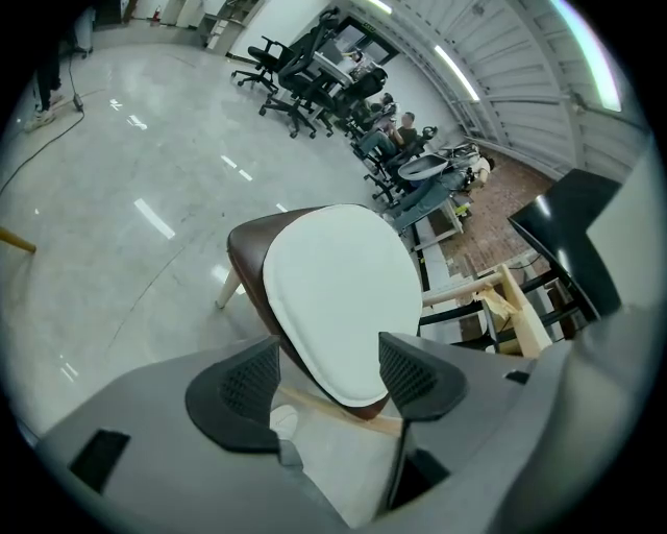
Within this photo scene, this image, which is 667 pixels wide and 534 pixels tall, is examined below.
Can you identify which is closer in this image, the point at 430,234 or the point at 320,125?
the point at 320,125

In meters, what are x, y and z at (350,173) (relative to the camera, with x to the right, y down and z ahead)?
(0.221, -1.046, 1.680)

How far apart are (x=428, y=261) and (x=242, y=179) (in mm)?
2306

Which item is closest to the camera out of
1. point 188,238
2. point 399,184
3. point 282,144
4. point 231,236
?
point 231,236

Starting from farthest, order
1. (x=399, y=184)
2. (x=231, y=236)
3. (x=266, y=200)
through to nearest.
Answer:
(x=399, y=184) → (x=266, y=200) → (x=231, y=236)

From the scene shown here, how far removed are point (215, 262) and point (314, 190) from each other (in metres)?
0.806

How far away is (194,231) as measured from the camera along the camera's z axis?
42.8 cm

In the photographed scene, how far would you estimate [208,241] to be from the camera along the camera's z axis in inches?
17.85

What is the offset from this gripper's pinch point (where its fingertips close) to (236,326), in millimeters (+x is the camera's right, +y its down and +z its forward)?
(-297, 139, 304)

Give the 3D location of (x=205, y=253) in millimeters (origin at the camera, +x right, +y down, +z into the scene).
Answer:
(-411, -31, 434)

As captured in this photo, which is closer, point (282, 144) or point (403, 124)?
point (282, 144)

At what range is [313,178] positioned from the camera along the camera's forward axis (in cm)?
107.8

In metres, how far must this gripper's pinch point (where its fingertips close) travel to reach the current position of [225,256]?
0.528

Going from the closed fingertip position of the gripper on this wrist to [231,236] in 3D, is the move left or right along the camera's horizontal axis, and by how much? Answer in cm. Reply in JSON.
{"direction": "left", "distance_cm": 10.8}

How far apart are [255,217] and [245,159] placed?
408mm

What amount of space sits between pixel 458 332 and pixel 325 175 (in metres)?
1.920

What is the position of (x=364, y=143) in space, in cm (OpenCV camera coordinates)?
(53.0, -195.8, 217.2)

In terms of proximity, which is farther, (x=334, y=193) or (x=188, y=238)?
(x=334, y=193)

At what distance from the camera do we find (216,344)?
356 mm

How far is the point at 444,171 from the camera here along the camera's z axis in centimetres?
107.8

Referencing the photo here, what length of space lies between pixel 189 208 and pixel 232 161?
385 millimetres

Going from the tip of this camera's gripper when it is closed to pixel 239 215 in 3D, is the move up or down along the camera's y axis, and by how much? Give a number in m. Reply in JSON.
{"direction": "up", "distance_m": 0.249}

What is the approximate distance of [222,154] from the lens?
0.609 m

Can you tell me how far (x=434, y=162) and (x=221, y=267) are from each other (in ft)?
5.548

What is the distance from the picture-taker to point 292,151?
1041 millimetres

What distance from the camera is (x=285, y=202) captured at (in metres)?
0.781

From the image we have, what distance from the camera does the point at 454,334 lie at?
1.231 m
